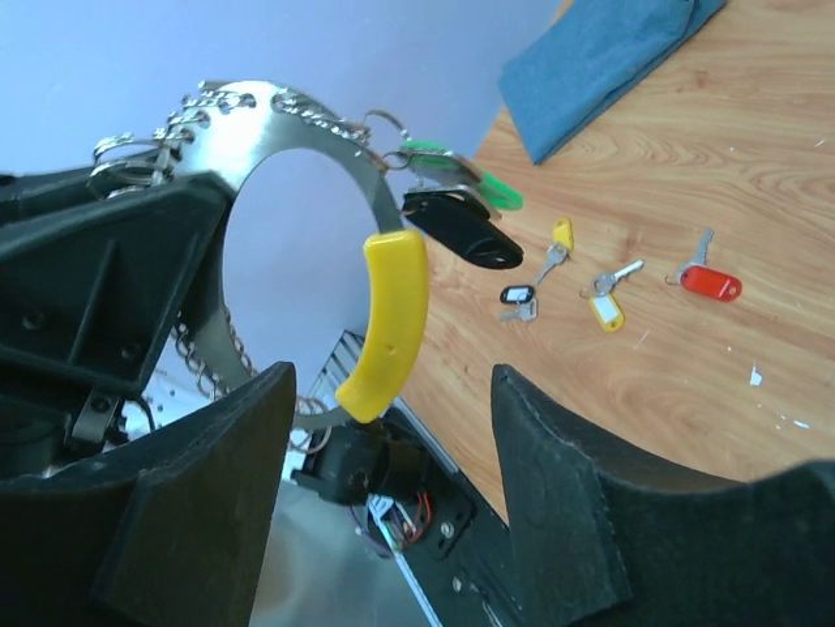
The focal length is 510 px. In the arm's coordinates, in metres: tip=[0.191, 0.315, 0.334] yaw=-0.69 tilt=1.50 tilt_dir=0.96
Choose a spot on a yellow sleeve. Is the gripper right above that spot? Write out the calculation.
Yellow sleeve: pixel (388, 314)
Going straight down, the gripper lands at: (762, 528)
Offset right in the image ≈ 0.008 m, ignoring height (the point only appears left of the landing spot because of the viewpoint)
Offset up in the image ≈ 0.014 m
Image right, in the arm's axes = (cos(yaw), sin(yaw)) = (cos(-0.69), sin(-0.69)) = (0.771, -0.637)
Image up, in the arm's axes = (-sin(yaw), cos(yaw)) = (0.637, 0.771)
Move = offset right * image right + offset up * image up = 0.008 * (0.771, -0.637) + 0.014 * (0.637, 0.771) = (0.015, 0.006) m
Target = tip + move = (0.191, 0.315) + (0.015, 0.006) = (0.206, 0.321) m
Distance to move = sqrt(0.015^2 + 0.006^2) = 0.016 m
Lined up (within 0.02 m)? 0.016 < 0.02, so yes
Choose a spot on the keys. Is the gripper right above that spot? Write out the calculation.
Keys: pixel (606, 311)
Going straight down, the gripper lands at: (762, 528)
Offset right in the image ≈ -0.063 m
Offset up in the image ≈ 0.201 m
Image right, in the arm's axes = (cos(yaw), sin(yaw)) = (cos(-0.69), sin(-0.69)) = (0.771, -0.637)
Image up, in the arm's axes = (-sin(yaw), cos(yaw)) = (0.637, 0.771)
Move = offset right * image right + offset up * image up = -0.063 * (0.771, -0.637) + 0.201 * (0.637, 0.771) = (0.079, 0.195) m
Target = tip + move = (0.191, 0.315) + (0.079, 0.195) = (0.270, 0.510) m
Distance to move = sqrt(0.079^2 + 0.195^2) = 0.210 m
Lined up (within 0.02 m)? 0.210 >= 0.02, so no
